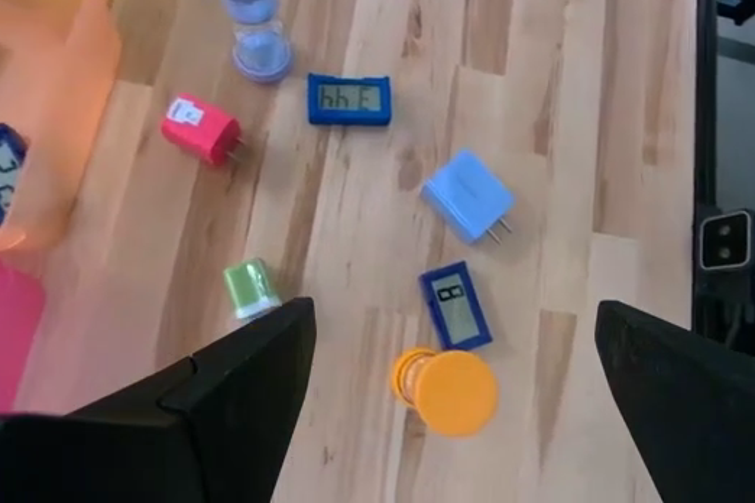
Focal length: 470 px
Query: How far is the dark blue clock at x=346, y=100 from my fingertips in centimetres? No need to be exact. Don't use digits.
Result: Twenty-eight centimetres.
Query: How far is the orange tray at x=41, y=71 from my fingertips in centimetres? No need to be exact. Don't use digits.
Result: Thirty-eight centimetres.
